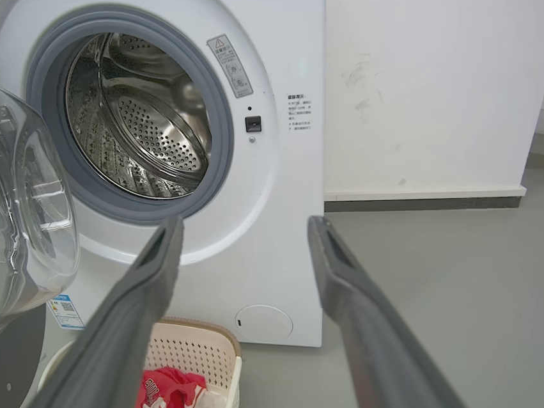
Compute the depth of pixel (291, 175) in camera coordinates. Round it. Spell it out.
eighteen inches
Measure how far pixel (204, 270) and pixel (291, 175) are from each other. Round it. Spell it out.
ten inches
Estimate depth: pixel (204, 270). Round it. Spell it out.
twenty-two inches
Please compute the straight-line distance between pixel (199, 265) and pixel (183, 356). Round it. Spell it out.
eight inches
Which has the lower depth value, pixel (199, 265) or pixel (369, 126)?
pixel (199, 265)
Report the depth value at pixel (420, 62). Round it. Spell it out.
thirty-seven inches
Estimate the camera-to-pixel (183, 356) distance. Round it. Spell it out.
twenty-three inches
